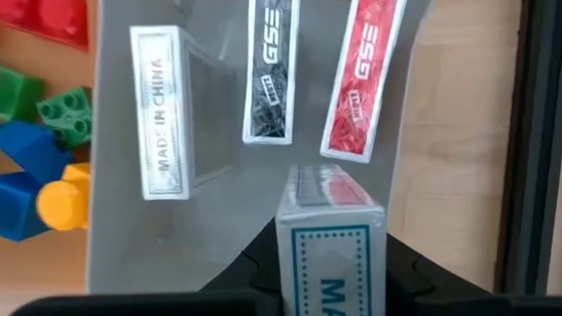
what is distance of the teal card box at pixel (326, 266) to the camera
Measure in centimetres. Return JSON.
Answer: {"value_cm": 5.9}
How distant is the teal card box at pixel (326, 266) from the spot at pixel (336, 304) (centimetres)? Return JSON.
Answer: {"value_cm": 0.8}
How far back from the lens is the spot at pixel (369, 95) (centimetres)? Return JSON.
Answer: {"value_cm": 11.9}
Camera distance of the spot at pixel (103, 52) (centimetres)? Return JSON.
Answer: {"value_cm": 14.2}
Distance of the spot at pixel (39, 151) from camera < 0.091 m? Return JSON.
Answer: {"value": false}
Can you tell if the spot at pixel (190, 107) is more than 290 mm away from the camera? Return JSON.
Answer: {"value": false}
